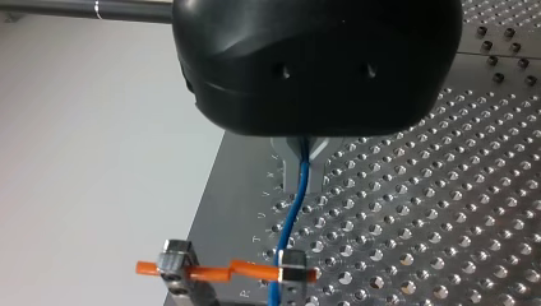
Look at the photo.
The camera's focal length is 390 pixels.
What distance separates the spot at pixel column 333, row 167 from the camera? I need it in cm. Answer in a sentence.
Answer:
The camera sees the spot at pixel column 333, row 167 at a depth of 31.8 cm.
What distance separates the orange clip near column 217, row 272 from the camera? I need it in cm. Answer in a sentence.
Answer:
The camera sees the orange clip near column 217, row 272 at a depth of 8.6 cm.
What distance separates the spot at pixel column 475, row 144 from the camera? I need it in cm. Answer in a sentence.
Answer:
The camera sees the spot at pixel column 475, row 144 at a depth of 33.2 cm.
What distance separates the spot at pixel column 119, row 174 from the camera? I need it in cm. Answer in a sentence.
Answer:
The camera sees the spot at pixel column 119, row 174 at a depth of 32.8 cm.
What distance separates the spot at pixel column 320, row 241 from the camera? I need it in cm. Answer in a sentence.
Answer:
The camera sees the spot at pixel column 320, row 241 at a depth of 27.3 cm.
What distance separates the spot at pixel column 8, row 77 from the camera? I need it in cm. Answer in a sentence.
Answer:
The camera sees the spot at pixel column 8, row 77 at a depth of 43.1 cm.
